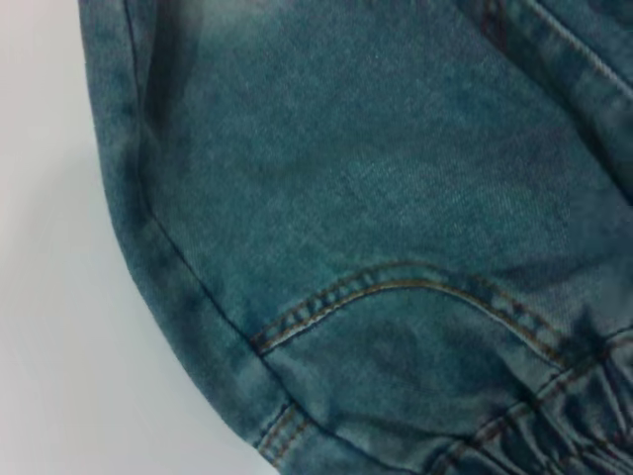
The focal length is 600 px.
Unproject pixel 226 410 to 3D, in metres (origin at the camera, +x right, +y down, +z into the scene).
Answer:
(-0.039, 0.069, 0.243)

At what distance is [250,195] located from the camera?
25.8cm

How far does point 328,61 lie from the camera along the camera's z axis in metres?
0.255

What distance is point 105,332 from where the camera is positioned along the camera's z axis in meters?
0.266

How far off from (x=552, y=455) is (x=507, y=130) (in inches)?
4.83

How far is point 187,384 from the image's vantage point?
0.831 ft

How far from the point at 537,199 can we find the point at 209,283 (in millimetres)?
138

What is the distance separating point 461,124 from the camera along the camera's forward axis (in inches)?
9.51

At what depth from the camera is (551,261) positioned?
8.88 inches

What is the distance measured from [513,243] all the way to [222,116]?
0.135 meters

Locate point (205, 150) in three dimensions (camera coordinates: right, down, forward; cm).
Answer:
(-5.2, -3.9, 26.5)

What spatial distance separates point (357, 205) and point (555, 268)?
7.9 centimetres

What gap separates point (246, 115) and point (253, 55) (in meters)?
0.027

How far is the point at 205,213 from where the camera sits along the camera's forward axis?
0.860 feet

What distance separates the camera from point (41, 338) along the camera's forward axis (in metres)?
0.272

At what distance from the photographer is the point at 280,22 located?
263 mm

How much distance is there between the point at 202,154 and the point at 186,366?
9.2 cm

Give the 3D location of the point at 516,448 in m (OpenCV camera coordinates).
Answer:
(0.070, 0.076, 0.220)
